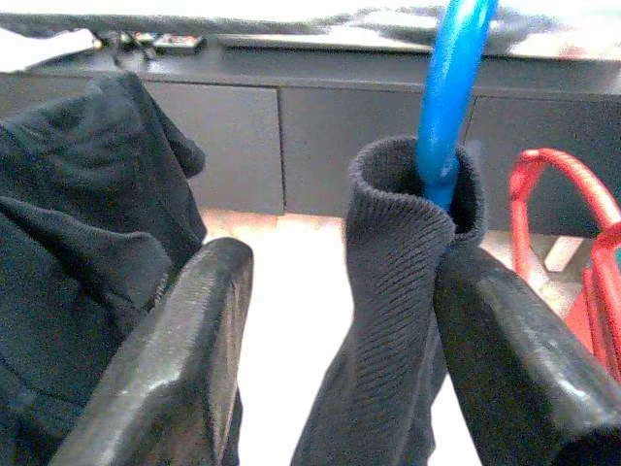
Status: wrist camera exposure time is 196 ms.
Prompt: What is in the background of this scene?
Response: Behind the items is a long, low, dark unit with flat panels, standing on a pale floor.

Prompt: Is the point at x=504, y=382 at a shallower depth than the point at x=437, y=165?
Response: Yes.

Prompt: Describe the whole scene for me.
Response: Two dark gripper fingers reach in from the bottom, with dark, ribbed fabric between them and a bright blue piece going into its top. More dark fabric is bunched on the left, and a red, looped object is on the right. A dark panelled unit runs across the back above a bright, pale floor.

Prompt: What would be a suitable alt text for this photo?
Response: Two dark gripper fingers near a dark knitted fabric with a blue rod-like piece going into its top.

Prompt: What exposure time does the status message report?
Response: 196 ms

